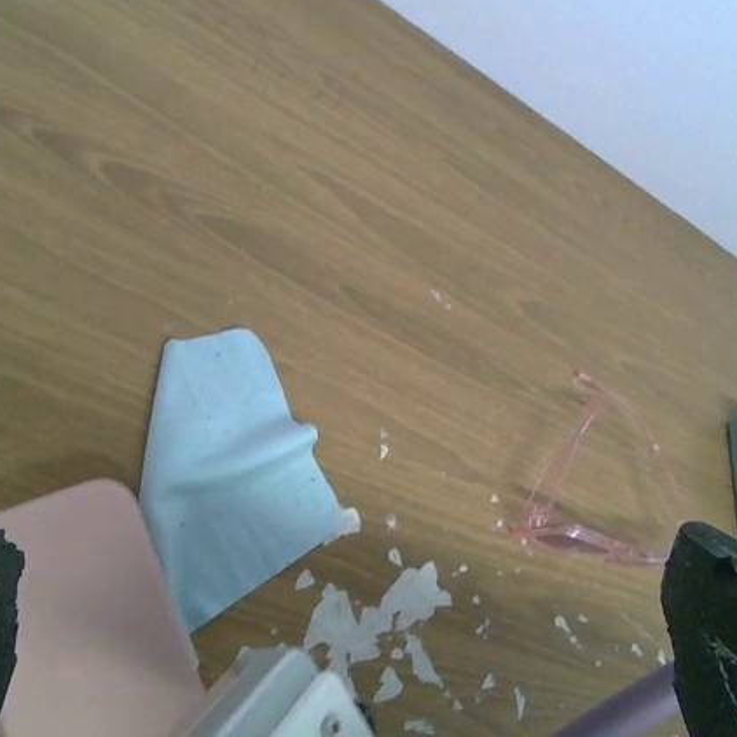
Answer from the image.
**In gripper-forward terms, how far away is the light blue cloth at (240, 502) from the tips in centimeters?**
roughly 19.1 cm

**In which lateral direction, left or right, does the light blue cloth at (240, 502) sit relative to the gripper?**
left

